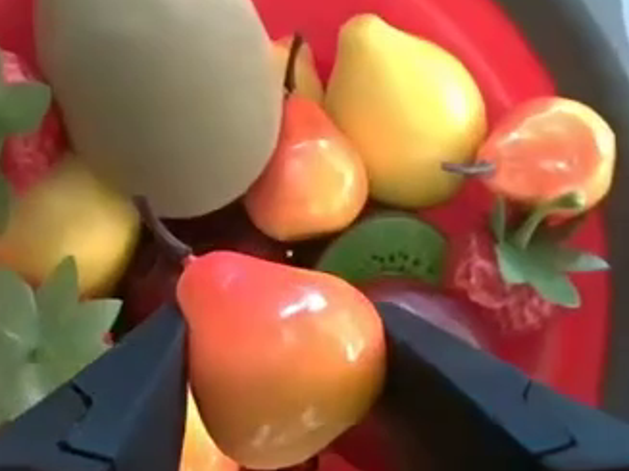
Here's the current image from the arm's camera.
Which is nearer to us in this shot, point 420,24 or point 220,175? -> point 220,175
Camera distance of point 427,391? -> around 0.084 m
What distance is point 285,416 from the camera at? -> around 0.088 m
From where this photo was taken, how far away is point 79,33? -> around 0.115 m
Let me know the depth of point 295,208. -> around 0.151 m
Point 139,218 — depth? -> around 0.147 m
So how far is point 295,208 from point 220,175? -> around 0.025 m
